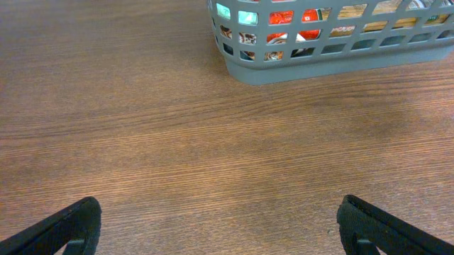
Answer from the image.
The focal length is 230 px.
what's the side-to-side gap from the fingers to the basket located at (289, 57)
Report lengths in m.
0.070 m to the right
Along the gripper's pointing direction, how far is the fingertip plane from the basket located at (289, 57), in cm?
19.7 cm
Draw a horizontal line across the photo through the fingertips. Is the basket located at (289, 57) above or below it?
above
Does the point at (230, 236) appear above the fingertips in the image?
no
